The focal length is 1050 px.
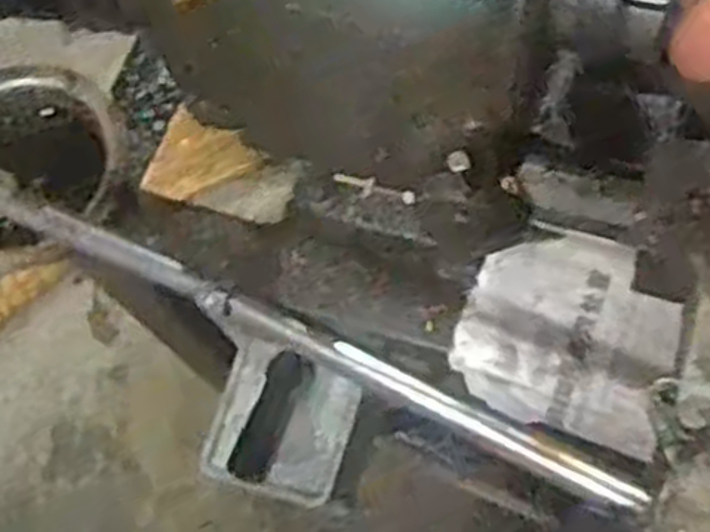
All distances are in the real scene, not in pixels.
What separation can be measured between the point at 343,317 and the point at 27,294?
0.912 m

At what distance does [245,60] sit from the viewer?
0.649m

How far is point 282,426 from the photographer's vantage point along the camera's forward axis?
27.61 inches

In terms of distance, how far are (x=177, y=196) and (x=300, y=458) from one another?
189 millimetres

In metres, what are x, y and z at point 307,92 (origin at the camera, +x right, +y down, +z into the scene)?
(-0.029, -0.110, 0.665)

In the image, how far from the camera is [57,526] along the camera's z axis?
4.597 feet

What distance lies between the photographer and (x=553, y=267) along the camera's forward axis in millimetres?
630

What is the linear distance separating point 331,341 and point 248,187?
231 mm

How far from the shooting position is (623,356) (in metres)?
0.624

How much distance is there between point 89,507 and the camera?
141.4cm

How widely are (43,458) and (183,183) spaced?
0.891m

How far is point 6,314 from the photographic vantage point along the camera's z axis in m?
1.482

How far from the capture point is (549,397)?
647mm

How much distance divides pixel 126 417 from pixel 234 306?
97.6 centimetres

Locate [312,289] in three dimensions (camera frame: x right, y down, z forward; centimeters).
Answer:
(-2.6, 1.4, 69.5)

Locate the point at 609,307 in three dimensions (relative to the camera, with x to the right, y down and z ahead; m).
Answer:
(0.153, 0.025, 0.622)

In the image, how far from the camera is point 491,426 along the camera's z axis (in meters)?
0.472

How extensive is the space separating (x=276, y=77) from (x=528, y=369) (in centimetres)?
23.7
